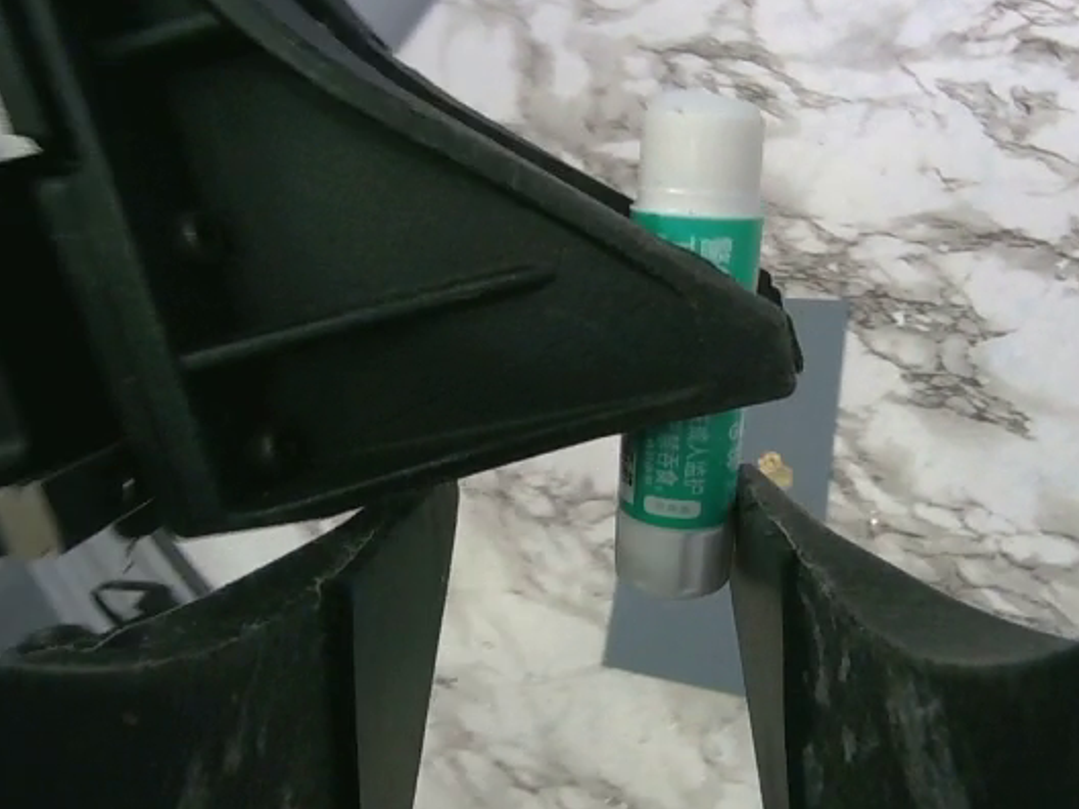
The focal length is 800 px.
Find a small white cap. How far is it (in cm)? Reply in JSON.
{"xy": [701, 141], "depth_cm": 10.8}
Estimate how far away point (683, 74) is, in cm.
54.6
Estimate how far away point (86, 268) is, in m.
0.095
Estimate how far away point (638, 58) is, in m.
0.564
